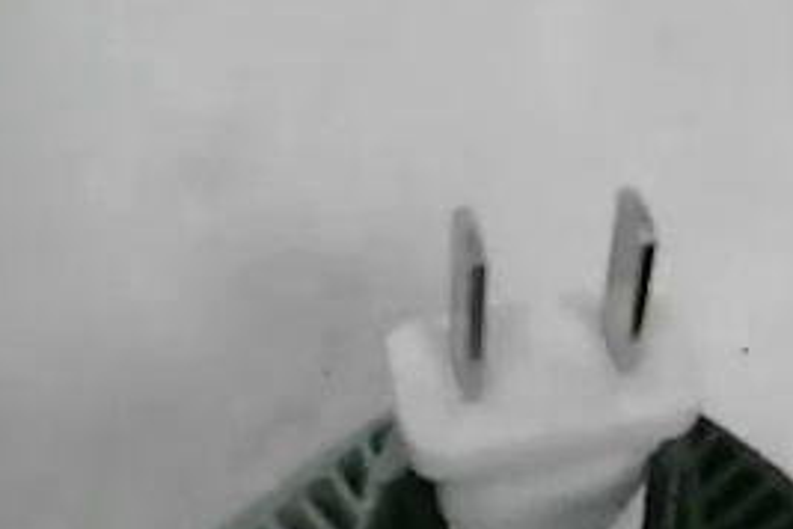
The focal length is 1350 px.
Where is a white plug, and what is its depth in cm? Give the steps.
Position in the image: (536, 405)
Edges: (412, 460), (693, 383)
Apparent size = √((693 − 412)² + (460 − 383)²) = 291 px
Real size ≈ 2.6 cm
Distance = focal length × real size ÷ apparent size = 1350 × 2.6 ÷ 291 = 12.1 cm
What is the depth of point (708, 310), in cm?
16.8
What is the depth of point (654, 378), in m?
0.12
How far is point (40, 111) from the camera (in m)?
0.16
